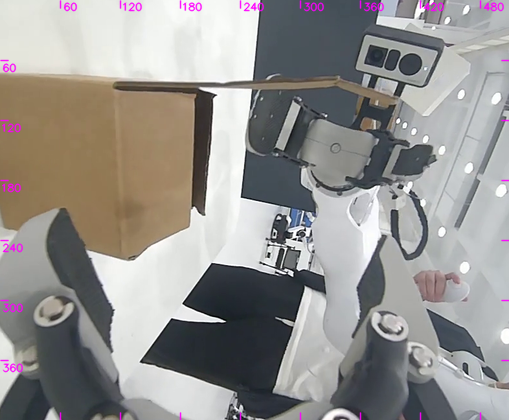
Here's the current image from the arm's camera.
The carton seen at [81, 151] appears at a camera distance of 12.9 cm.
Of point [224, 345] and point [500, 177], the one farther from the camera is point [500, 177].
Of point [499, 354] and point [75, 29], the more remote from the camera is point [499, 354].
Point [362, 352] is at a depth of 7.7 cm.
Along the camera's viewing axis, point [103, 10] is 20.3 cm out.
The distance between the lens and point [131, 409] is 5.9 cm.
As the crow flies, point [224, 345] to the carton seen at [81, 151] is 84.5 cm.
